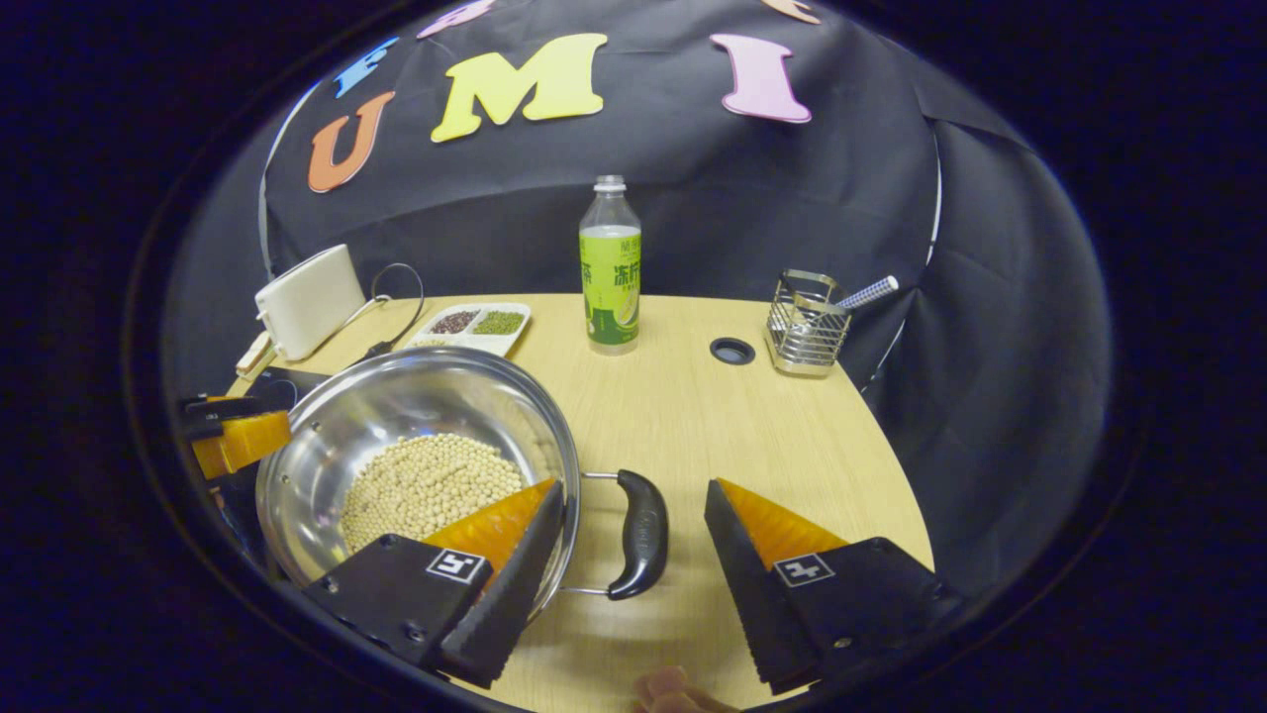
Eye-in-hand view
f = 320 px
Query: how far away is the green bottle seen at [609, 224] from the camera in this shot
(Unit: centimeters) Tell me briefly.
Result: Along the camera's viewing axis, the green bottle seen at [609, 224] is 27.8 centimeters out.
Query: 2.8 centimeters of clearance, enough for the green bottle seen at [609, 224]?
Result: nope
